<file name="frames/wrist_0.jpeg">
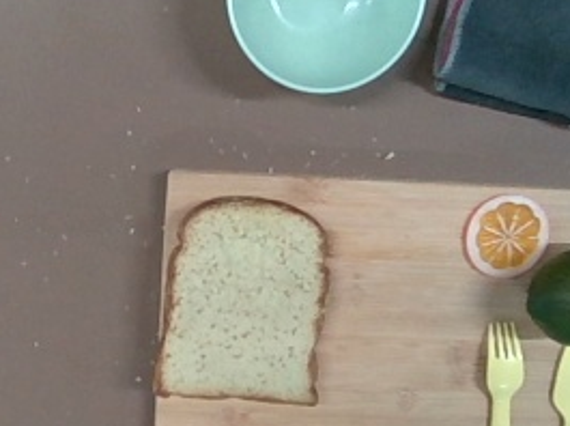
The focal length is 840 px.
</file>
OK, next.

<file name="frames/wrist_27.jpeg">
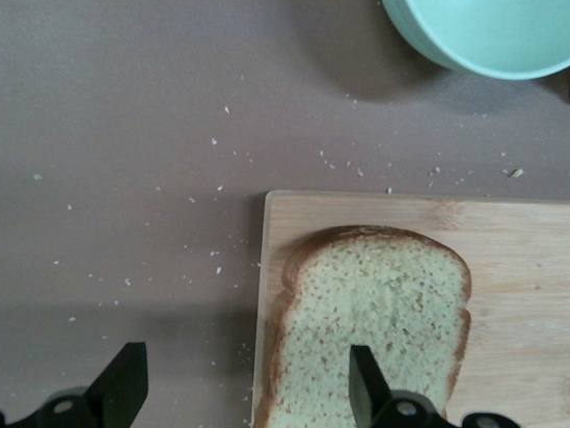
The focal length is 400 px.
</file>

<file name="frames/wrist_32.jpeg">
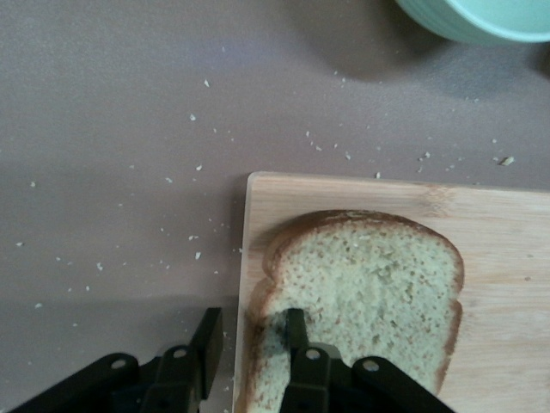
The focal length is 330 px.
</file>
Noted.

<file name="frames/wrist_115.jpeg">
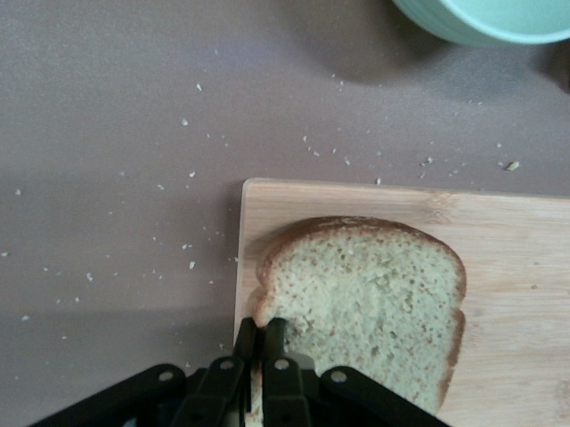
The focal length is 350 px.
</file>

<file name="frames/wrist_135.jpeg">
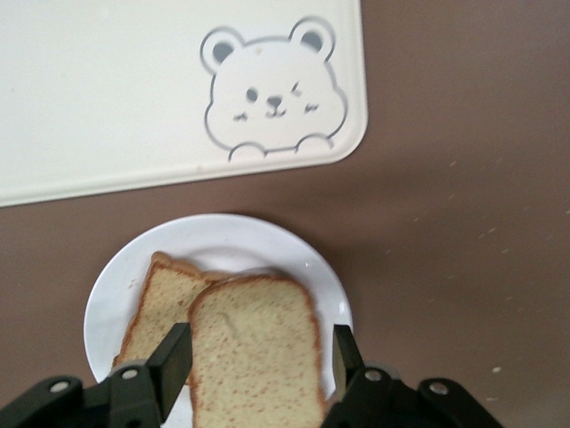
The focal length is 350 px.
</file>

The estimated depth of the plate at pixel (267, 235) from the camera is 274 millimeters.
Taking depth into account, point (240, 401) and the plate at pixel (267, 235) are 136 millimeters apart.
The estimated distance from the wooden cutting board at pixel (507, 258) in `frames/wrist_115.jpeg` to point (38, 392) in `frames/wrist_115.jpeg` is 253 millimeters.
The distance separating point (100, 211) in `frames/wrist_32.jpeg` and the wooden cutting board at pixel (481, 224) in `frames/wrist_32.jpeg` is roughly 198 millimeters.
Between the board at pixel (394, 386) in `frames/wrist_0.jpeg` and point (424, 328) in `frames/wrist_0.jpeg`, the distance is 47 millimeters.
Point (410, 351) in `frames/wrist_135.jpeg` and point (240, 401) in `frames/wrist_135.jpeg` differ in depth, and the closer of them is point (240, 401) in `frames/wrist_135.jpeg`.
